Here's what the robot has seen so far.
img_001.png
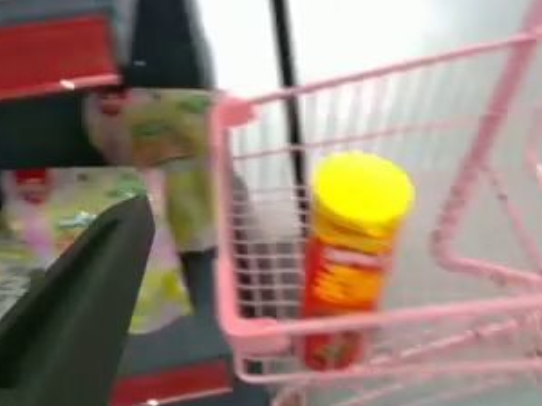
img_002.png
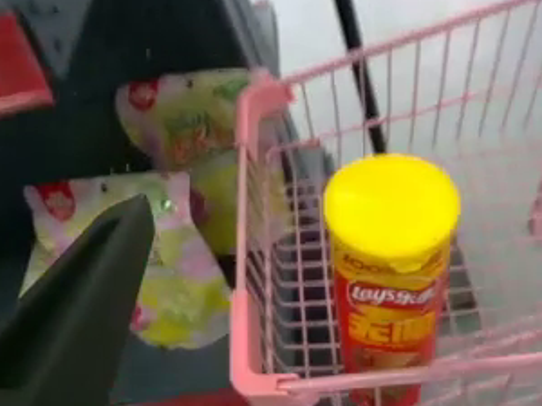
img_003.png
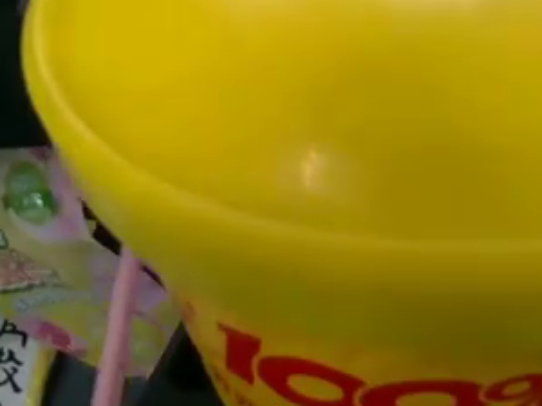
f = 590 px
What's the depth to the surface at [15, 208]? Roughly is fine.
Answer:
339mm
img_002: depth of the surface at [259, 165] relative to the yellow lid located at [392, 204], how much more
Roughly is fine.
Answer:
244mm
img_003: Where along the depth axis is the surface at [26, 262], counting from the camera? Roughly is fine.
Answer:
365mm
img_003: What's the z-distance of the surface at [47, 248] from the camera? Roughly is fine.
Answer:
342mm
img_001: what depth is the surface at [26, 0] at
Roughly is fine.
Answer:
400mm
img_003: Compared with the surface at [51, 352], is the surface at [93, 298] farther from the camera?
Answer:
no
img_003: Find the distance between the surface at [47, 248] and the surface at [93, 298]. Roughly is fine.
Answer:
49mm
